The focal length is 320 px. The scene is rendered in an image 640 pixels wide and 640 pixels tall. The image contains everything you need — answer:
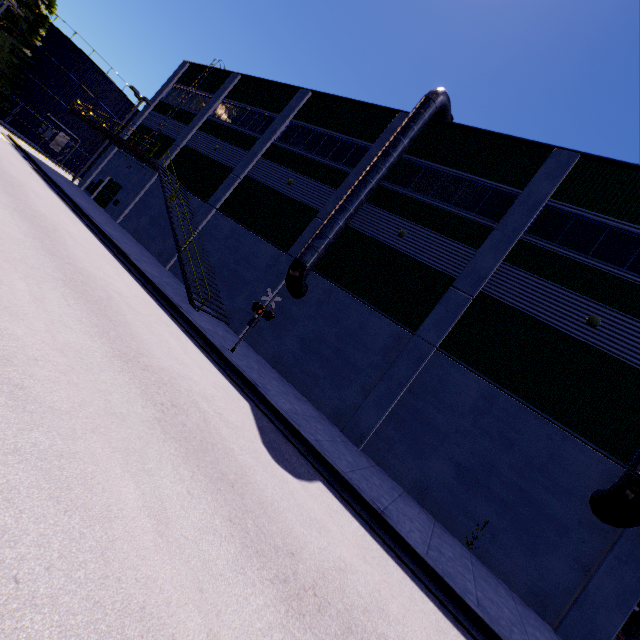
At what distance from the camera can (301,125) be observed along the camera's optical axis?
20.4m

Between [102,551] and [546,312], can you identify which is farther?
[546,312]

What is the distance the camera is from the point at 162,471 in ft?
13.8

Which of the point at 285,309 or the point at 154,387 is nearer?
the point at 154,387

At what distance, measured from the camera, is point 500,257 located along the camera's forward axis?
42.0ft

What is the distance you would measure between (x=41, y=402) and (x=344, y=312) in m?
11.9

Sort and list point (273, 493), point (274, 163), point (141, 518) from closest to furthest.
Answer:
1. point (141, 518)
2. point (273, 493)
3. point (274, 163)

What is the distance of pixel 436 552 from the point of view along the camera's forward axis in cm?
792

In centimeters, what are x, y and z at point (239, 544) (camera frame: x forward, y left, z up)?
(399, 100, -280)

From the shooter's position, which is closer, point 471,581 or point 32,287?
point 32,287

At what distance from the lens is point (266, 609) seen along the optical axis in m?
3.42

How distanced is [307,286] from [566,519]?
12772mm

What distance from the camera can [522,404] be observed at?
1103 cm

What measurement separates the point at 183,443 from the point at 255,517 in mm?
1588

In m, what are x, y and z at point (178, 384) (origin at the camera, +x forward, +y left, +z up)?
(6.91, 3.06, -1.39)

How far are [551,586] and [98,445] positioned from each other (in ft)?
40.9

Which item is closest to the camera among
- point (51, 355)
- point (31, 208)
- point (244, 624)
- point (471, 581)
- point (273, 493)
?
point (244, 624)

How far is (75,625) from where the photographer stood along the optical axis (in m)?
2.23

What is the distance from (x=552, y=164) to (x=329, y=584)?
16.5 m

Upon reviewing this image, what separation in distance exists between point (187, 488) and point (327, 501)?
3667mm

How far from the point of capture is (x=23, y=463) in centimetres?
300

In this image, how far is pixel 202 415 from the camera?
6398 millimetres

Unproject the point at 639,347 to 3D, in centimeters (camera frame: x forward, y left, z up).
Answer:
(1040, -1038, -89)
